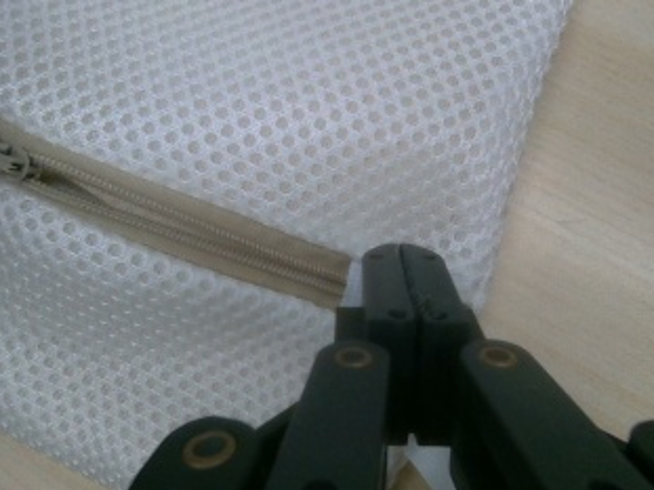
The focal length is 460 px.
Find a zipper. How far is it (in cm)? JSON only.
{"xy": [158, 215], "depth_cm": 9.8}
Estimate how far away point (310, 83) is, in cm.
10.6
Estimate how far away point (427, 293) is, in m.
0.076
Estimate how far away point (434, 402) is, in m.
0.072
